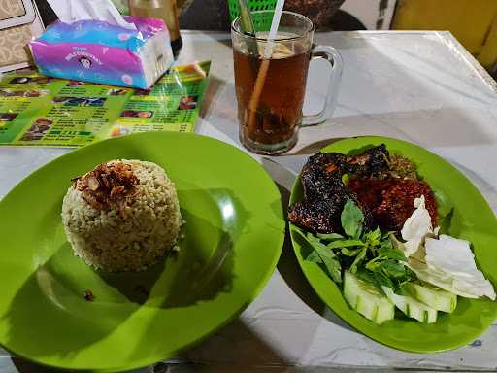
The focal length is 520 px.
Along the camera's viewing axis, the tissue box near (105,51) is 59.4 cm out.
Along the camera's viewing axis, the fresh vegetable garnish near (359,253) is 37.6 cm out.
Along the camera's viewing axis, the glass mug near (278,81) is 47.1 cm out.
